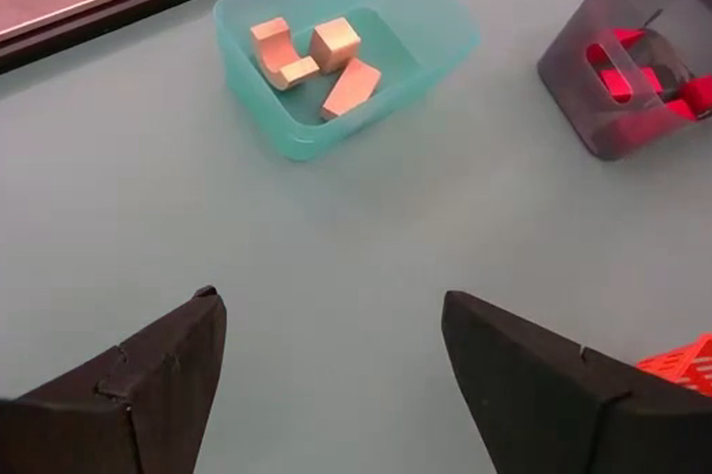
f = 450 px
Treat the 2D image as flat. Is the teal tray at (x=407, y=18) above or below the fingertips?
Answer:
above
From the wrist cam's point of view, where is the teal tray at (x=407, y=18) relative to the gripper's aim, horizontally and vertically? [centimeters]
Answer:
9.0 to the right, 10.0 up
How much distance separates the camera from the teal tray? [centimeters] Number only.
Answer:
40.4
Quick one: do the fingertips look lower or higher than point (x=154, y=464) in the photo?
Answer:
higher
